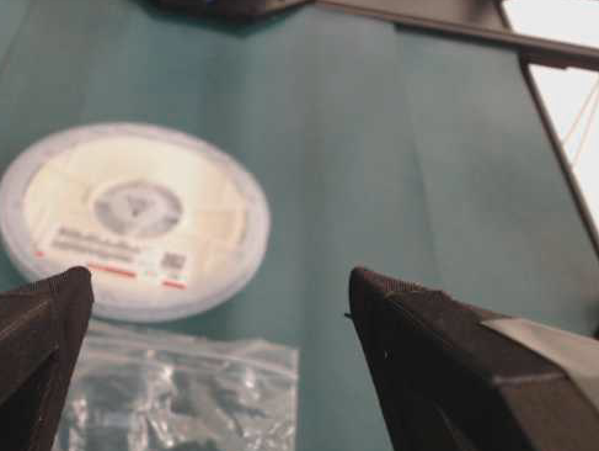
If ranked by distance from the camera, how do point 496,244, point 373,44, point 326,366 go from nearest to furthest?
point 326,366, point 496,244, point 373,44

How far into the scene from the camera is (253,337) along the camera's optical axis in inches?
16.11

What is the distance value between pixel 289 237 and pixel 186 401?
13.3 cm

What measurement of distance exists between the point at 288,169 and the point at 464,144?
0.474 ft

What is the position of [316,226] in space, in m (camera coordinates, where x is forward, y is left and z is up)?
(0.480, -0.010, 0.000)

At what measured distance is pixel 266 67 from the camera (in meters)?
0.593

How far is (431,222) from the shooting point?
1.668ft

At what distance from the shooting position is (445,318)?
11.5cm

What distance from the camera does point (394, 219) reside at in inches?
19.75

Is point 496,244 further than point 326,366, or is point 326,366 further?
point 496,244

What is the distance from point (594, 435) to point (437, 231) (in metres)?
0.426

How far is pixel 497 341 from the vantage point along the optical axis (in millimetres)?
103

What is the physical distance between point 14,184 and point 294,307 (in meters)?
0.175

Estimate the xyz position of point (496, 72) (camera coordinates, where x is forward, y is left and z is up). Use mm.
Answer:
(665, -163, 127)

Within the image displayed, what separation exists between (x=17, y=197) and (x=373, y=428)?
0.232 m

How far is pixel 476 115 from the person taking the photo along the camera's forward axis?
0.610 meters

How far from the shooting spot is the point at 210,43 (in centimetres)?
60.0

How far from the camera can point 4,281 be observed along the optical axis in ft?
1.298

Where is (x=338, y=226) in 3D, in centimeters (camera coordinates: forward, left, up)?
(48.5, -2.4, 0.0)

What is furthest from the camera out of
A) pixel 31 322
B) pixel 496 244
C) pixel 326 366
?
pixel 496 244

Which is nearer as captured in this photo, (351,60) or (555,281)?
(555,281)

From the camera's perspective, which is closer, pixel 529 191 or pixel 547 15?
pixel 529 191

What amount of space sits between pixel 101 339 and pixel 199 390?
0.183ft
